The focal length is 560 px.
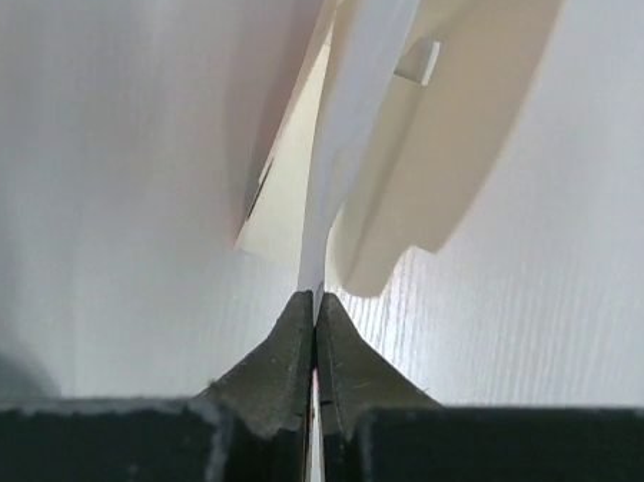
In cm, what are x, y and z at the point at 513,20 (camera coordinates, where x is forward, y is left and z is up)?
(15.8, -5.4, 6.3)

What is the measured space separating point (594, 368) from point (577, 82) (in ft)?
0.480

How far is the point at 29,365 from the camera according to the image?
250mm

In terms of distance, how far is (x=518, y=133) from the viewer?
0.273 metres

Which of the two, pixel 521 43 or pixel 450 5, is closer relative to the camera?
pixel 521 43

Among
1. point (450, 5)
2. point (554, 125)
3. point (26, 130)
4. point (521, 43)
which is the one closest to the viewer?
point (521, 43)

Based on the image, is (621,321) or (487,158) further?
(621,321)

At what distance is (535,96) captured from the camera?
0.272 m

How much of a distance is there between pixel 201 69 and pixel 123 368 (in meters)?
0.140

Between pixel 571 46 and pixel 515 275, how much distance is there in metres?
0.115

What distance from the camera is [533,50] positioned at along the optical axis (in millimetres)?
144

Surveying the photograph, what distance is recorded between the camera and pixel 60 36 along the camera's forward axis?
240mm

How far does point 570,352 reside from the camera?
0.942ft

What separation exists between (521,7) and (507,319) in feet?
0.556

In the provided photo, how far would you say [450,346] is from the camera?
0.911ft

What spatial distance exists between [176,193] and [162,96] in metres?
0.043

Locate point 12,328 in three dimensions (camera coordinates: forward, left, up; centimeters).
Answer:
(24.8, 13.9, -3.9)

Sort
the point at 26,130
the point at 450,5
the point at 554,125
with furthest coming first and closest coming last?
1. the point at 554,125
2. the point at 26,130
3. the point at 450,5

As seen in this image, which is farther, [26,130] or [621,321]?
[621,321]

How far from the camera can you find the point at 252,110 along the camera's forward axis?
0.833 feet

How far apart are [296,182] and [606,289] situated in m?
0.169

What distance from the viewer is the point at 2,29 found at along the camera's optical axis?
0.236 m

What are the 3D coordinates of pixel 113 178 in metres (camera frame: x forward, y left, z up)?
(0.248, 0.093, 0.028)
